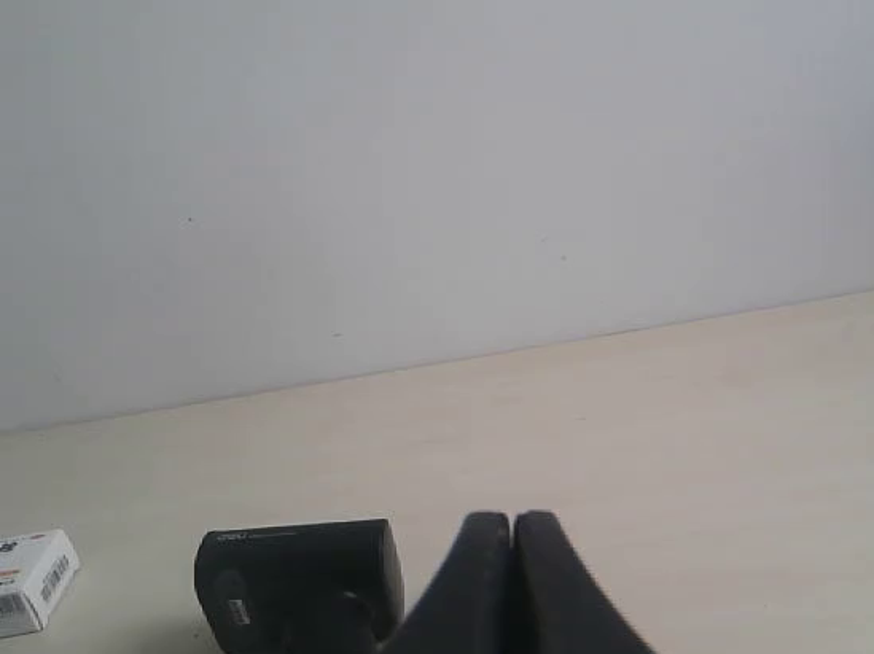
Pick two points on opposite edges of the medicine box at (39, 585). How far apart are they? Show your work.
Actual size ≈ 6.0 cm
Edge pixels: (39, 532), (39, 632)
Apparent size = 632 − 532 = 100 px
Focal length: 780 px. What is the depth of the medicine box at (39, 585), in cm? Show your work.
Depth = focal length × actual size ÷ apparent size = 780 × 6.0 ÷ 100 = 46.8 cm
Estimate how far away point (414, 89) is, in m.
0.596
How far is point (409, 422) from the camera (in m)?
0.618
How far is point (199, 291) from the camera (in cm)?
65.9
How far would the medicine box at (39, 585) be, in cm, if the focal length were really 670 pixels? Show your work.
Depth = focal length × actual size ÷ apparent size = 670 × 6.0 ÷ 100 = 40.2 cm
